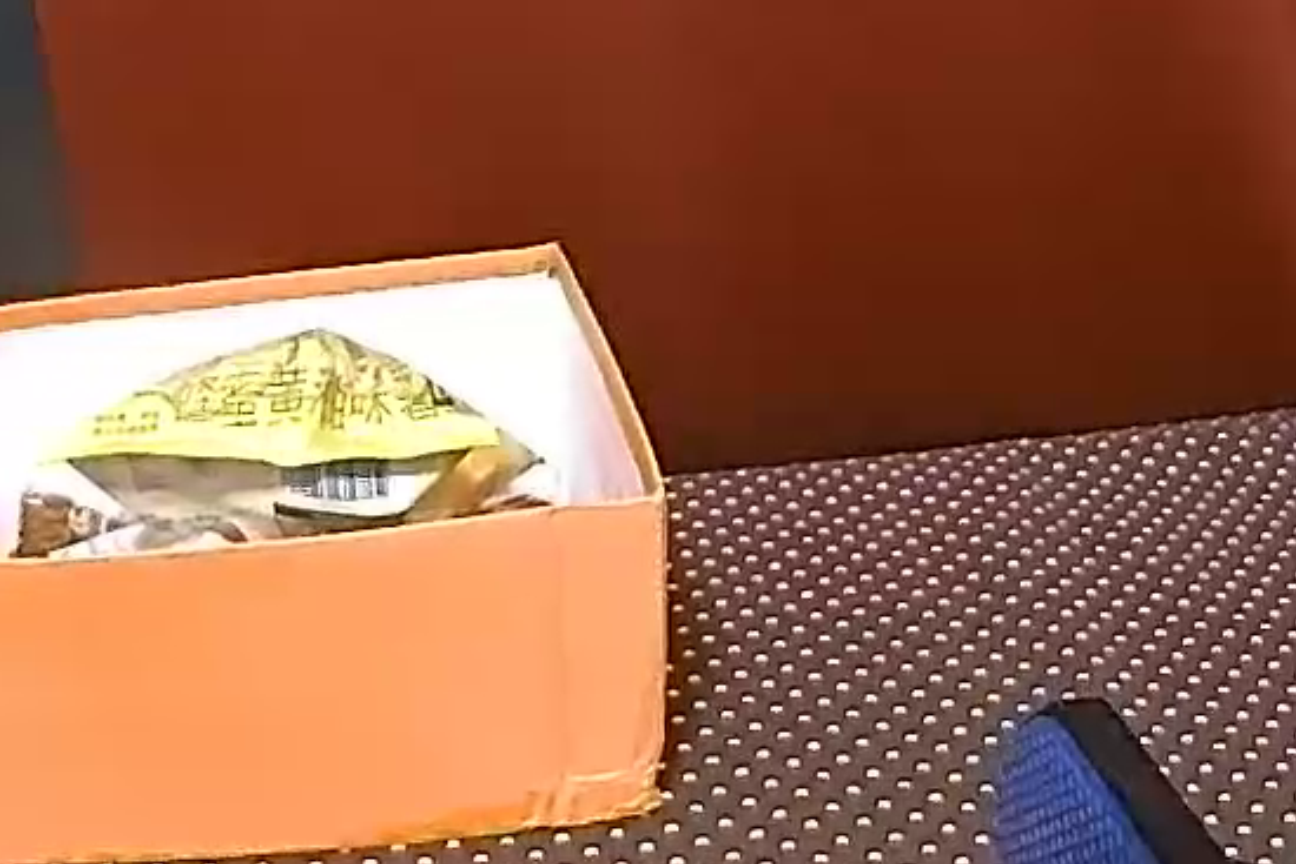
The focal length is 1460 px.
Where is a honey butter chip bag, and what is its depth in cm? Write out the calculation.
Pixel: (288, 436)
Opposite edges: (54, 459), (476, 412)
Apparent size = √((476 − 54)² + (459 − 412)²) = 425 px
Real size ≈ 14.1 cm
Distance from the camera = focal length × real size ÷ apparent size = 1460 × 14.1 ÷ 425 = 48.4 cm
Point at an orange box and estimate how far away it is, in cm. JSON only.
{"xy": [380, 679], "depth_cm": 39.4}
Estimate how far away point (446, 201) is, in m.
0.593
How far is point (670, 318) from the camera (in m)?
0.611
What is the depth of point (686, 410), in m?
0.628
